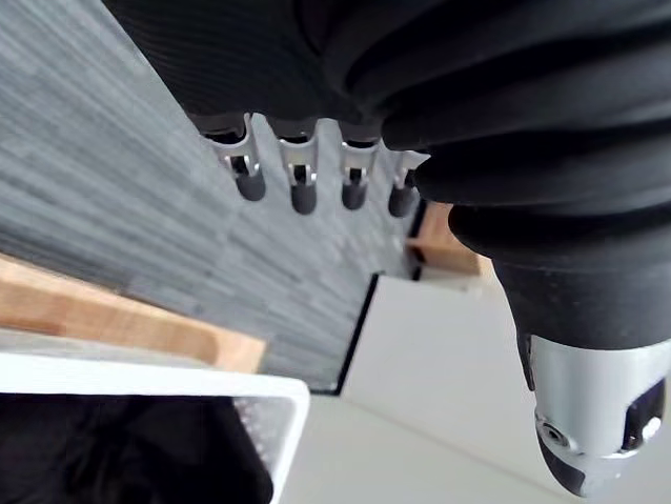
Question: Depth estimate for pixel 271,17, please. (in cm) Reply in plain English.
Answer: 5.9 cm or so.

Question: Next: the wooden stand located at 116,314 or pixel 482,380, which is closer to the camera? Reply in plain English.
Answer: Closer: the wooden stand located at 116,314

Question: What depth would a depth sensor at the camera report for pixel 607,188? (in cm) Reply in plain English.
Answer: I'd say 4.7 cm.

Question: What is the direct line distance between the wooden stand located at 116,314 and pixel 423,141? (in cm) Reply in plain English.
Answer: 31.5 cm

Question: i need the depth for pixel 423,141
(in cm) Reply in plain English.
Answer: Estimated at 6.4 cm.

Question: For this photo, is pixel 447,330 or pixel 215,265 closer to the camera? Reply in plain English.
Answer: Pixel 215,265 is closer.

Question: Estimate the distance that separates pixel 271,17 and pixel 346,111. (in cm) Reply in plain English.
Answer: roughly 2.8 cm

